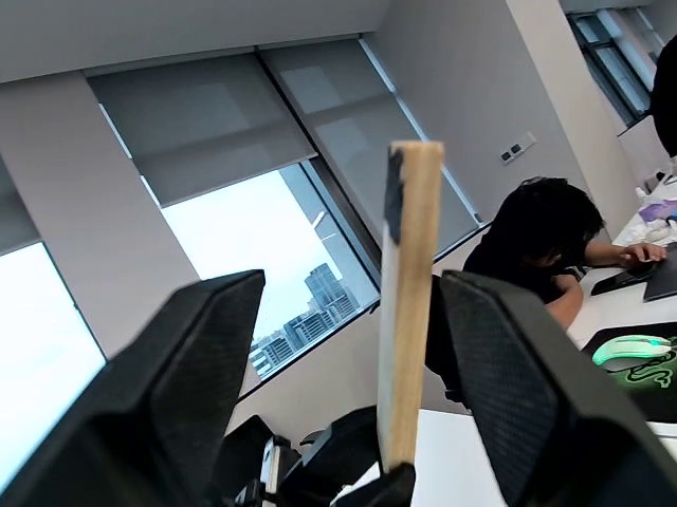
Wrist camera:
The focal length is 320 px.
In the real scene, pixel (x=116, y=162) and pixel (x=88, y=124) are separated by 0.24 m, point to point.
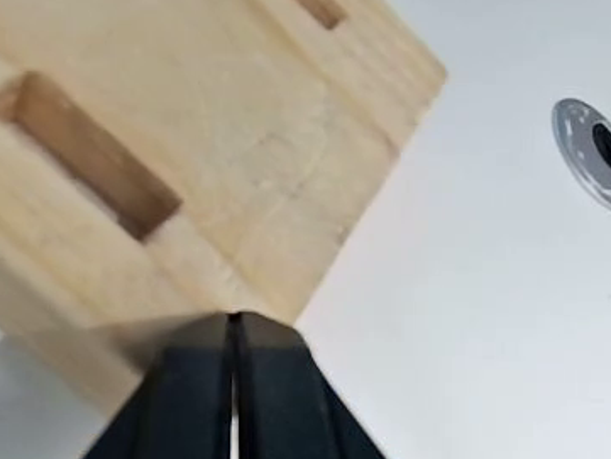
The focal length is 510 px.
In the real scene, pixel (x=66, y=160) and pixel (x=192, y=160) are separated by 0.03 m, point to point.
